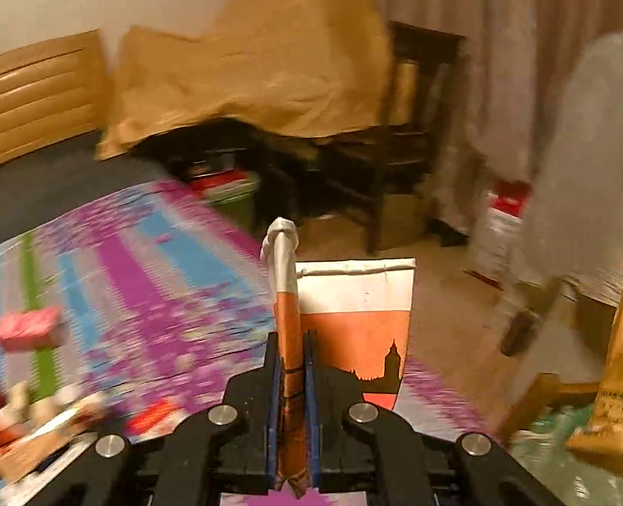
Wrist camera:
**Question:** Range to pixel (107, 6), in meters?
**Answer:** 1.300 m

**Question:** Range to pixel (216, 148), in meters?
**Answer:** 1.442 m

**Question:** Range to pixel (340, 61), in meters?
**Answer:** 1.383 m

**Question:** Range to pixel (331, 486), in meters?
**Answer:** 0.064 m

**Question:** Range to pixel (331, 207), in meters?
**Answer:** 1.837 m

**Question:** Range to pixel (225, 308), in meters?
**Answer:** 0.525 m

